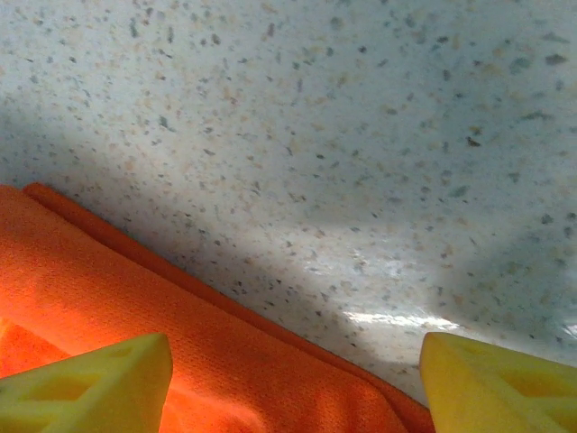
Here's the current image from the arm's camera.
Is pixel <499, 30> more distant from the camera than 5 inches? Nope.
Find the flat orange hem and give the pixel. <181, 335>
